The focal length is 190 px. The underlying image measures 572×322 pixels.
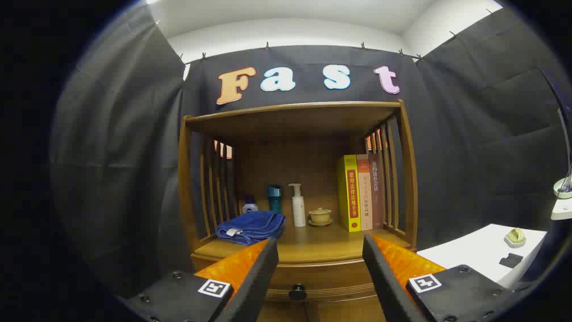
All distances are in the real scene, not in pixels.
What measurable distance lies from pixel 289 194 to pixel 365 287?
54.3 cm

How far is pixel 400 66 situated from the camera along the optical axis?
1420 mm

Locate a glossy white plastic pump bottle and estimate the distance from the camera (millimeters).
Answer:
(297,205), 744 millimeters

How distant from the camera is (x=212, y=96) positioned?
138.3 cm

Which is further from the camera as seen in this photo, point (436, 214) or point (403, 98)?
point (403, 98)

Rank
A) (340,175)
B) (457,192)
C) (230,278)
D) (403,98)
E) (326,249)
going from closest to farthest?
(230,278)
(326,249)
(340,175)
(457,192)
(403,98)

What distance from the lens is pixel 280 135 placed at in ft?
2.361

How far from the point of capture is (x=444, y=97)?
1121 mm

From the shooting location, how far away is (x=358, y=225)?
0.564 metres

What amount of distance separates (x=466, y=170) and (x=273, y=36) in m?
2.454

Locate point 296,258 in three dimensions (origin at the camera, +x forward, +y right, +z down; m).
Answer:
(0.398, 0.015, 0.272)

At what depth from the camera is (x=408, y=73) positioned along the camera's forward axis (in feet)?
4.552

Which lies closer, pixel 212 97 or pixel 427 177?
pixel 427 177

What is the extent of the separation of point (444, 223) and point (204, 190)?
1.669m

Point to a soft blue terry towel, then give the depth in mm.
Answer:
(251, 226), 543 mm

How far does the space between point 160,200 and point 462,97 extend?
7.805ft

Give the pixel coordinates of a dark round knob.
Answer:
(297,292)

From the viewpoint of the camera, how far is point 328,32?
1704 millimetres

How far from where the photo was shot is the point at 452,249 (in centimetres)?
40.8

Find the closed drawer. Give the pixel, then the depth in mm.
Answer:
[319,283], 353 mm

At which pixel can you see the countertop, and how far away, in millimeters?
(313, 244), 496 millimeters

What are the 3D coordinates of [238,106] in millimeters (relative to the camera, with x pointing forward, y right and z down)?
(1345, -378, -474)
